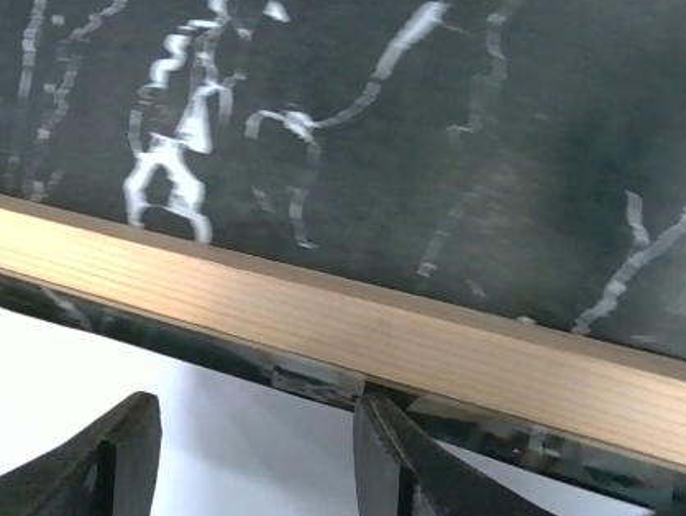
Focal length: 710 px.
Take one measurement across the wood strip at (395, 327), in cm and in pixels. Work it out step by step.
Actual span ≈ 1.8 cm
Edge pixels: (383, 378), (403, 294)
Span in the image = √((403 - 383)² + (378 - 294)²) = 86 px
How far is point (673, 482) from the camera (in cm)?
13.9
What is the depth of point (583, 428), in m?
0.14
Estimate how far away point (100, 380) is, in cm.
18.7
